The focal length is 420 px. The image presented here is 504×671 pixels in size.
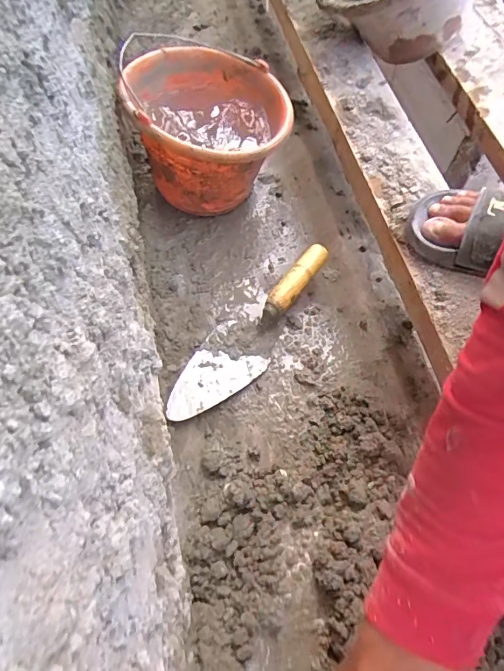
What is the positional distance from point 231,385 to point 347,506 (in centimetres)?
20.1

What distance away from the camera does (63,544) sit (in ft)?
0.565

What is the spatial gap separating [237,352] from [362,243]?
29.4 centimetres

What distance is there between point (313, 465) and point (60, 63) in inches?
19.21

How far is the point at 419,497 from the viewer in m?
0.267

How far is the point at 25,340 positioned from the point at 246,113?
60.2 cm

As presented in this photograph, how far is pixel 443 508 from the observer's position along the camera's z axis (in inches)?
9.91

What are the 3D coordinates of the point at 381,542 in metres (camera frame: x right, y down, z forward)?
(0.136, 0.219, 0.449)

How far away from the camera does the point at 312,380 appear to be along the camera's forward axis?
22.93 inches

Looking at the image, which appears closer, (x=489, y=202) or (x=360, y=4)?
(x=489, y=202)

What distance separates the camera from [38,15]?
1.022ft

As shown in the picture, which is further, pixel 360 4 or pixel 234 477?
pixel 360 4

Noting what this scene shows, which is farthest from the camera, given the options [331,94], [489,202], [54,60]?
[331,94]

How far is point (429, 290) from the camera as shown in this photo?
0.479 meters

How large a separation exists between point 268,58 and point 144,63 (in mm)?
409

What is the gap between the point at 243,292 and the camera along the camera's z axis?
639mm

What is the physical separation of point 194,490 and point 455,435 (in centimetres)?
33.8

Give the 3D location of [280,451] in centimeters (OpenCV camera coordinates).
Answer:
(3.6, 14.8, 53.9)

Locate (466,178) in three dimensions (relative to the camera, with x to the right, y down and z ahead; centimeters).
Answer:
(74.7, -54.8, 147.9)

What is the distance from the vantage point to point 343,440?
538mm

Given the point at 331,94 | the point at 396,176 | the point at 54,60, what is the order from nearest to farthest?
the point at 54,60
the point at 396,176
the point at 331,94

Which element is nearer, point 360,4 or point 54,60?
point 54,60

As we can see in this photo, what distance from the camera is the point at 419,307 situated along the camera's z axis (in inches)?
19.36
